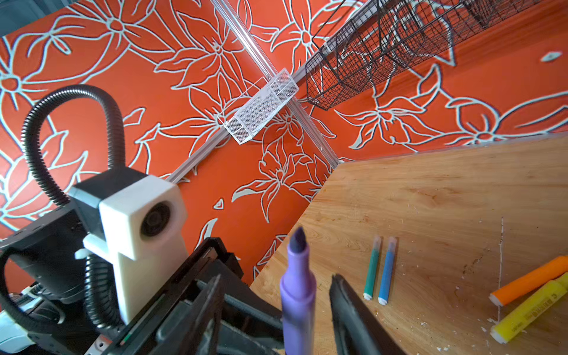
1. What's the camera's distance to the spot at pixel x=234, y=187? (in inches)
28.9 in
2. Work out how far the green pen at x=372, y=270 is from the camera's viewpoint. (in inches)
16.4 in
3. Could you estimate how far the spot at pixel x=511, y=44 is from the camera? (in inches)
14.2 in
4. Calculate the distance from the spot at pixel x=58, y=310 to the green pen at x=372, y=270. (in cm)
46.7 cm
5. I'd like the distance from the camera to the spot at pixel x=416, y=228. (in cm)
42.9 cm
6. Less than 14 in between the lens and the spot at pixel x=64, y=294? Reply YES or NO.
YES
